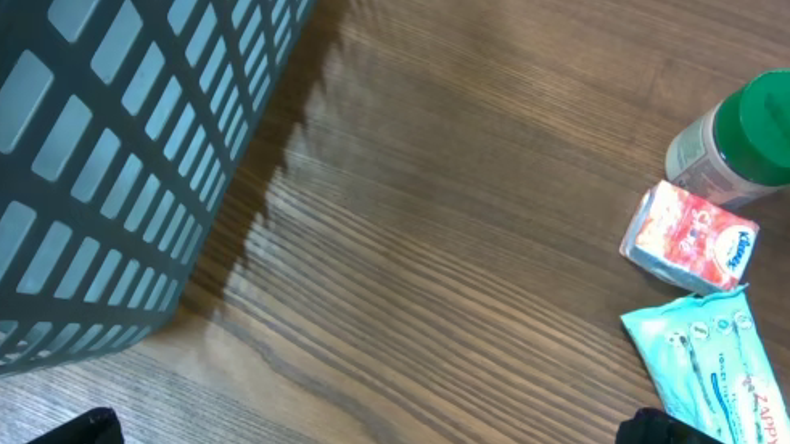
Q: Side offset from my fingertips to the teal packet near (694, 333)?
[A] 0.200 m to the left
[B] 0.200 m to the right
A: B
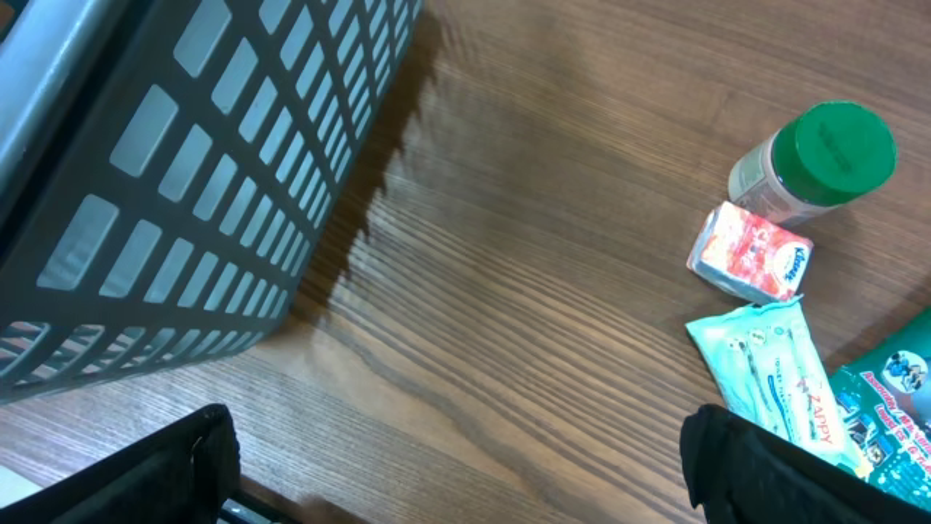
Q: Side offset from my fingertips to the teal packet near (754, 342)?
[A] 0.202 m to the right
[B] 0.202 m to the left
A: A
